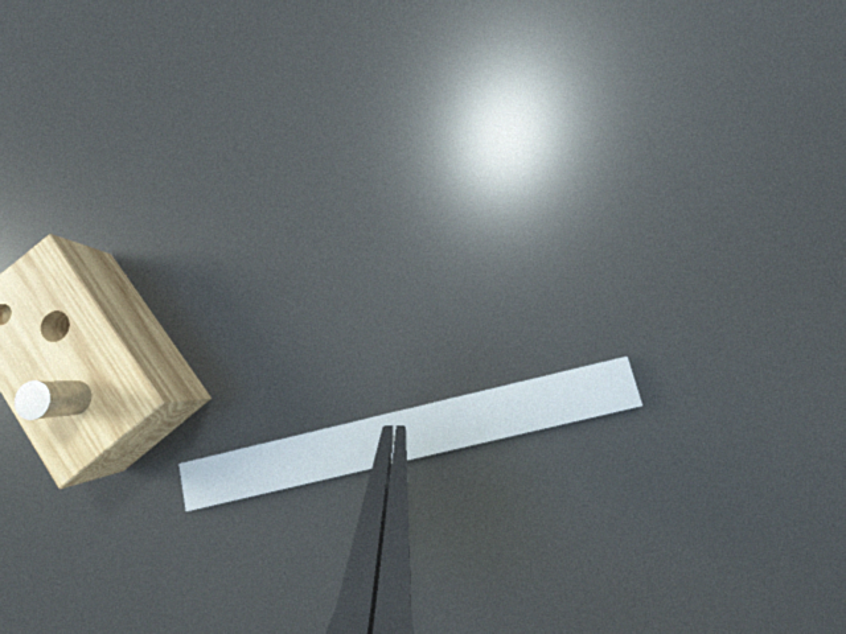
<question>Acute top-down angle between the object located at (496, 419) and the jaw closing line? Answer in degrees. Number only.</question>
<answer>13</answer>
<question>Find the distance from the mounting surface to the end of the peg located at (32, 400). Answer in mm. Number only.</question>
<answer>15</answer>
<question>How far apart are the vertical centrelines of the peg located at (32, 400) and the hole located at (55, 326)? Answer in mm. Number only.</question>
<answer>27</answer>
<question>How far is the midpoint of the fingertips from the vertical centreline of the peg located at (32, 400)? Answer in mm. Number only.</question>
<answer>114</answer>
